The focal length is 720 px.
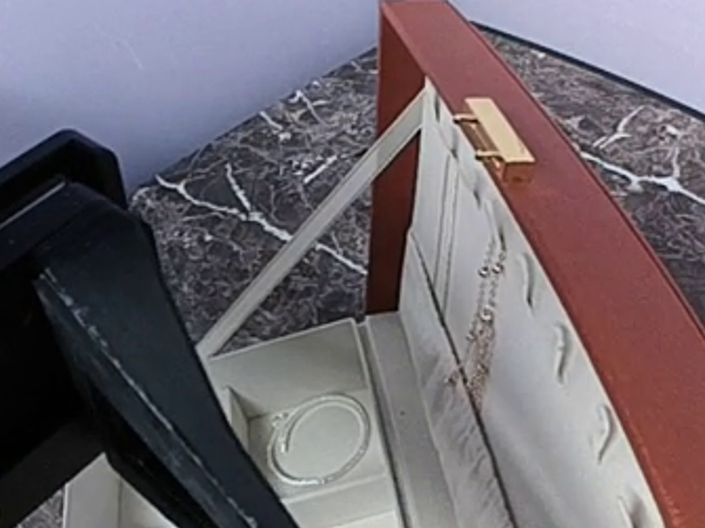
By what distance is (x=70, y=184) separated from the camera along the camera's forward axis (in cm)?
13.4

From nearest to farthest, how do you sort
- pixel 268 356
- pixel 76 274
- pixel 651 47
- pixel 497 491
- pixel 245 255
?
pixel 76 274
pixel 497 491
pixel 268 356
pixel 245 255
pixel 651 47

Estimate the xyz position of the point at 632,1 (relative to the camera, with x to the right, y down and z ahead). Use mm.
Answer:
(242, -226, 564)

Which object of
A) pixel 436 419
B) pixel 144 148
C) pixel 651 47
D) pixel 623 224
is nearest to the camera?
pixel 623 224

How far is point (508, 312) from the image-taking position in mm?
226

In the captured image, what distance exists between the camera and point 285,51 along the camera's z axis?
73.1cm

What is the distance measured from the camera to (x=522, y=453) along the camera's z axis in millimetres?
217

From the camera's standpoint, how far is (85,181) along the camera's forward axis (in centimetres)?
13.9

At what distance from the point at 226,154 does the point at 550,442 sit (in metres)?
0.499

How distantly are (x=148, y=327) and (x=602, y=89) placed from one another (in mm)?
559

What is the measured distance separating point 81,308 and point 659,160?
48.9 cm

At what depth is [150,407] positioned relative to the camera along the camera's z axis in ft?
0.348

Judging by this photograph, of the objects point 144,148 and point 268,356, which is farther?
point 144,148

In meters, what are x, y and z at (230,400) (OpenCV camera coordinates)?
(-0.067, 0.075, 0.387)

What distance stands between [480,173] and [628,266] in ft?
0.310

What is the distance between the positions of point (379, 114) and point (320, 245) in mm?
224

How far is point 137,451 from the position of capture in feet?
0.456

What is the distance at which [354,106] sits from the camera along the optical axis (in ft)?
2.137

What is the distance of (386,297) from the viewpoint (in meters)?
0.368

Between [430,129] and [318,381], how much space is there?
170mm

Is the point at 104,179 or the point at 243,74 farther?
the point at 243,74

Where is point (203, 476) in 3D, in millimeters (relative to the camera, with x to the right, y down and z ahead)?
(-22, 32, 104)

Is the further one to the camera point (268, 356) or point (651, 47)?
point (651, 47)
